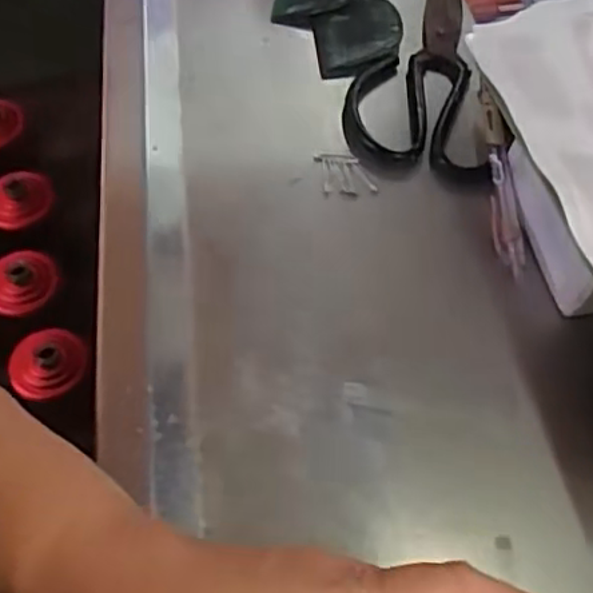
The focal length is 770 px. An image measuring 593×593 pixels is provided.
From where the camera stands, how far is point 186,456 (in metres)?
0.358

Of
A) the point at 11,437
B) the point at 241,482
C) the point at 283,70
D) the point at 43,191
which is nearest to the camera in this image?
the point at 11,437

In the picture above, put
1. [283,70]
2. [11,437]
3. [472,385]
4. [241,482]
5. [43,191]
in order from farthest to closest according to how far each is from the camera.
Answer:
1. [43,191]
2. [283,70]
3. [472,385]
4. [241,482]
5. [11,437]

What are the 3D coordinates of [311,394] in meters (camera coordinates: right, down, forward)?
(0.008, 0.047, 0.377)

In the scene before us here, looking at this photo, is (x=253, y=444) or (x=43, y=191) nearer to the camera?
(x=253, y=444)

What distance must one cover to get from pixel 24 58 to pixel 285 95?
101.5cm

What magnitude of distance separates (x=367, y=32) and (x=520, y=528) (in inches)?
12.30

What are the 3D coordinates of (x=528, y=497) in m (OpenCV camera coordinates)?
(0.109, 0.093, 0.365)

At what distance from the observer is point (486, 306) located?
16.61 inches

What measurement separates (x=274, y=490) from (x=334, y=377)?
0.201 feet

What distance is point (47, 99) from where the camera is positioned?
1023mm

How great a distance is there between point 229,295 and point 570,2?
0.264 metres

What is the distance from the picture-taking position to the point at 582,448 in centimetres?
40.2

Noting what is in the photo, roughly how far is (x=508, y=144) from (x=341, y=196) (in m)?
0.105

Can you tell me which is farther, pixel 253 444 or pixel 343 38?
pixel 343 38

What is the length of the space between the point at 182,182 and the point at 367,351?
5.53 inches

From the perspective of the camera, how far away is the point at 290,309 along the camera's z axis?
39.7 centimetres

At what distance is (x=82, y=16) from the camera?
1320mm

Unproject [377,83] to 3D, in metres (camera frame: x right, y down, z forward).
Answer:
(0.052, -0.136, 0.483)

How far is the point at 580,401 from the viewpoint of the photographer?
0.407 meters

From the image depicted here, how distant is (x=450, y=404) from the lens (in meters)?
0.386

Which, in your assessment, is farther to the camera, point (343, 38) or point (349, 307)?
point (343, 38)

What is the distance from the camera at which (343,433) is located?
0.370 metres
